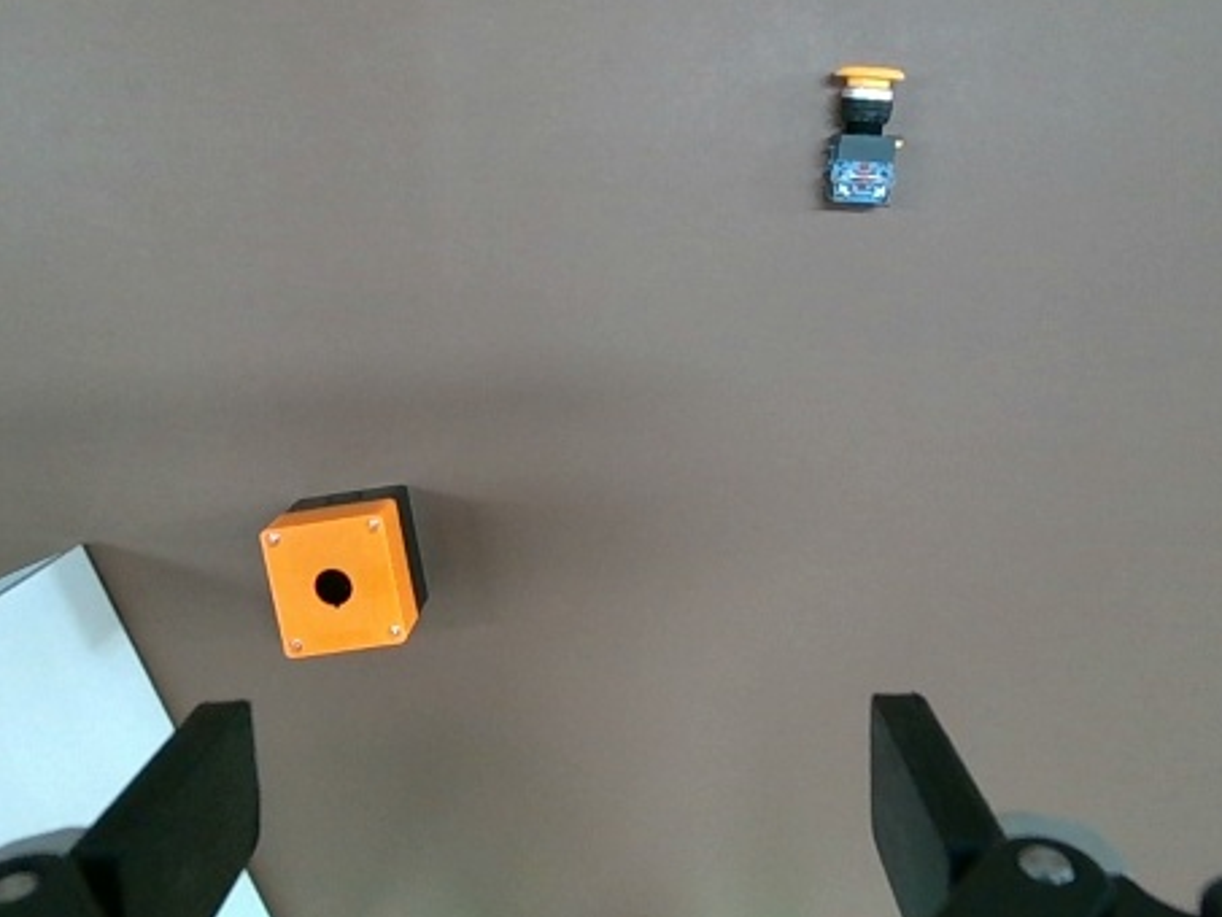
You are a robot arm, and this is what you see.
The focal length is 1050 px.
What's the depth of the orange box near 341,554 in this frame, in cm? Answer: Approximately 58.7cm.
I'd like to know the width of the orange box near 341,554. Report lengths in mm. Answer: Approximately 85mm.
